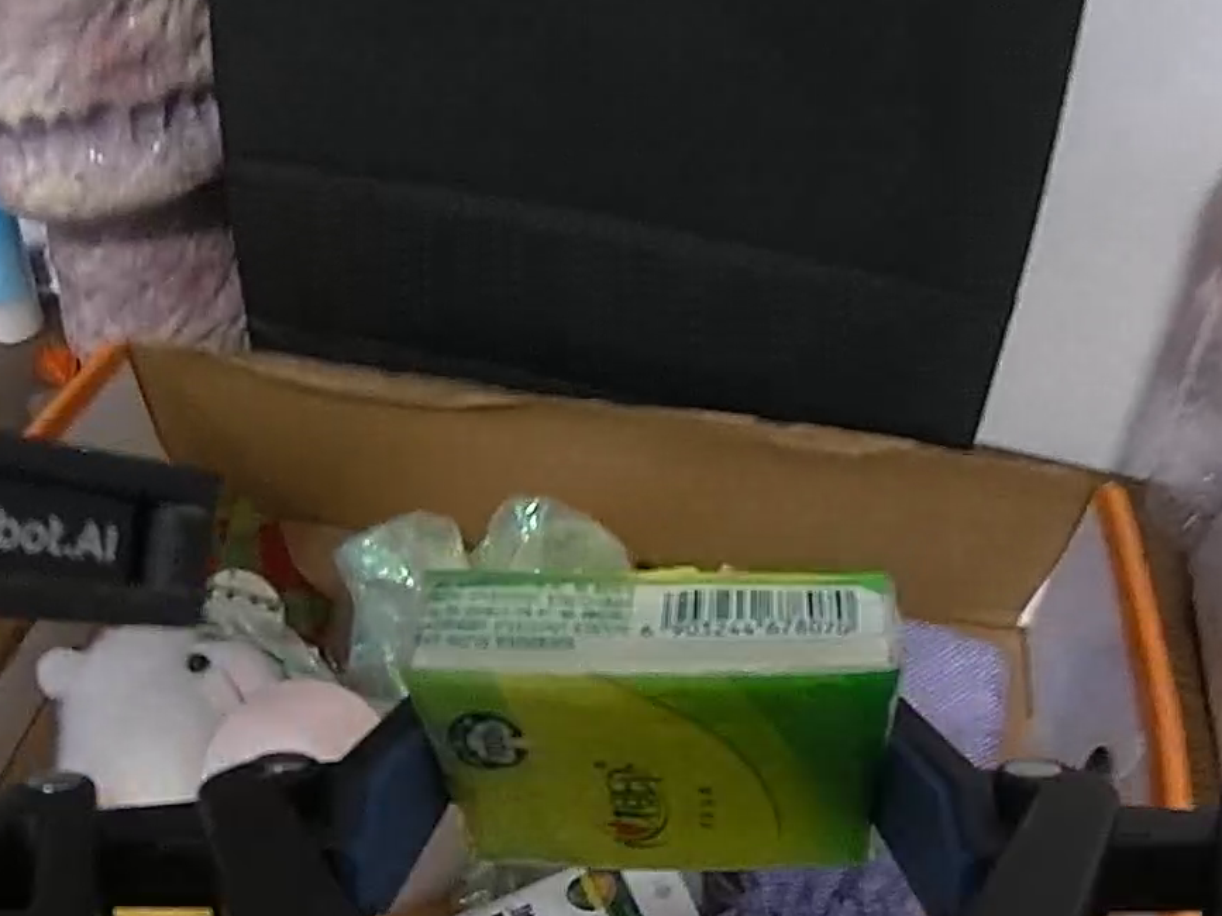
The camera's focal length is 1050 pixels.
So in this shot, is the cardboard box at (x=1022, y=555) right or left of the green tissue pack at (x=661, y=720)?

Right.

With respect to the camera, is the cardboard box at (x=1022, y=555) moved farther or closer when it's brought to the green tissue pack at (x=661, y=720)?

Closer.

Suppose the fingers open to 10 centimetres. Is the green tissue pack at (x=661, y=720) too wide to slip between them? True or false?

False.

